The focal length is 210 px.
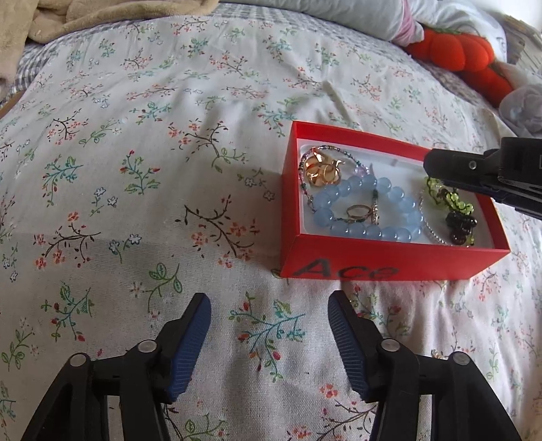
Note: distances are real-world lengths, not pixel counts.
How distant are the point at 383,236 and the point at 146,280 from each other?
0.148 metres

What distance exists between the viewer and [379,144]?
0.172 meters

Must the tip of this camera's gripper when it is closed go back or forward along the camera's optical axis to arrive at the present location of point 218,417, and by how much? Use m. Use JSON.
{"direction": "back", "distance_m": 0.023}

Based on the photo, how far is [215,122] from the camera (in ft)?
0.713

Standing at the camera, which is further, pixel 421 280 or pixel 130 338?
pixel 421 280

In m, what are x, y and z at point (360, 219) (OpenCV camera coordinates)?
(0.056, -0.006, 0.151)

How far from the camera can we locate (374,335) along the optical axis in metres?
0.081

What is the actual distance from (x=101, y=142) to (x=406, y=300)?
0.959 ft

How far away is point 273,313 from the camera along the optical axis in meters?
0.147

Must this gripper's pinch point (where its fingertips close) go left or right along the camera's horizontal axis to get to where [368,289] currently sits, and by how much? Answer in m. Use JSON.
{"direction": "right", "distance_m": 0.069}

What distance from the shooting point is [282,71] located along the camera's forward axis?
324 millimetres

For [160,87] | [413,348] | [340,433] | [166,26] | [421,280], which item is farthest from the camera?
[166,26]

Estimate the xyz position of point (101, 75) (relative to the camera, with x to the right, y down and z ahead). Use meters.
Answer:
(-0.270, -0.243, 0.269)

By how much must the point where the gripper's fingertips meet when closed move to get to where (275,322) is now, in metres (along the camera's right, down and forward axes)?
(0.002, 0.022, 0.015)

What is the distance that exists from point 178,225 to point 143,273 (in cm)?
3.9

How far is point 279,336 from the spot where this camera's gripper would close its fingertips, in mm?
32

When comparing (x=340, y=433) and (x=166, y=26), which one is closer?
(x=340, y=433)

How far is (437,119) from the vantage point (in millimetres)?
361

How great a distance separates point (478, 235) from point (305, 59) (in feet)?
1.136

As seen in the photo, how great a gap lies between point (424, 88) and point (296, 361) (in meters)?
0.500

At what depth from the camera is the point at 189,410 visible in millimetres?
107

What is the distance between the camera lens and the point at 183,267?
14.8 centimetres

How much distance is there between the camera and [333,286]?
0.544 ft

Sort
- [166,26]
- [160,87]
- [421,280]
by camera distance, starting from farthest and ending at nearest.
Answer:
[166,26], [160,87], [421,280]

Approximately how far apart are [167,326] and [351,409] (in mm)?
122

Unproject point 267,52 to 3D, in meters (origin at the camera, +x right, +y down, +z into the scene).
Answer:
(-0.007, -0.275, 0.320)

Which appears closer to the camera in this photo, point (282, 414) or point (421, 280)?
point (282, 414)
